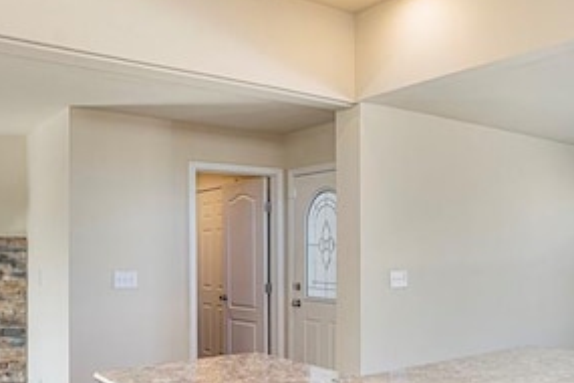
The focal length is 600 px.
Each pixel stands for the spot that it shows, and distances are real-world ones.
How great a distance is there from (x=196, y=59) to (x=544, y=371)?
94.7 inches

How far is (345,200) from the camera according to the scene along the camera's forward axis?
13.4ft

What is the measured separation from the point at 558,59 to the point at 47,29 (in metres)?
2.50

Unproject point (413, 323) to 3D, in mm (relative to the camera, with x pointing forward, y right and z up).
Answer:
(4208, 923, -957)

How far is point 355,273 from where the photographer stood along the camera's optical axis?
3.98m

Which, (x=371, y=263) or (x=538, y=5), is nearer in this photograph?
(x=538, y=5)

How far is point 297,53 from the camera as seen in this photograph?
12.5 ft

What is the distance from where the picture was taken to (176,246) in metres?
5.07

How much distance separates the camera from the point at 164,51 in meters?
3.37

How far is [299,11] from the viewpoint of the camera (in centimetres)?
382

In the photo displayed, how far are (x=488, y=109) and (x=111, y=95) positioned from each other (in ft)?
8.50

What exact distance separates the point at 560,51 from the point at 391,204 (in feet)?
5.33

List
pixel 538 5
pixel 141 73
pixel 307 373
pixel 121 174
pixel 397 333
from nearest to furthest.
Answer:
pixel 307 373 < pixel 538 5 < pixel 141 73 < pixel 397 333 < pixel 121 174

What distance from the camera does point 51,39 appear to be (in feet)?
10.1

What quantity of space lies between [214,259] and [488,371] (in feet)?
13.8

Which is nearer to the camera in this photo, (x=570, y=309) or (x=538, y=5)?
(x=538, y=5)

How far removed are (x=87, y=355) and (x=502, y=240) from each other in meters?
3.39

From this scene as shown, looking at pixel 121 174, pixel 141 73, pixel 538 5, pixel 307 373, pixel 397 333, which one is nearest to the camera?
pixel 307 373

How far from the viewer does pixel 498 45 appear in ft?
9.94

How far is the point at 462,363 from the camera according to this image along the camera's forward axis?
105 inches

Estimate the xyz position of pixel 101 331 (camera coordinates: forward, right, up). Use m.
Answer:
(4.69, -1.32, -1.05)

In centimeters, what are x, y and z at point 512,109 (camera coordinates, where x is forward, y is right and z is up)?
(432, 168, 61)

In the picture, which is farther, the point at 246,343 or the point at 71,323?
the point at 246,343
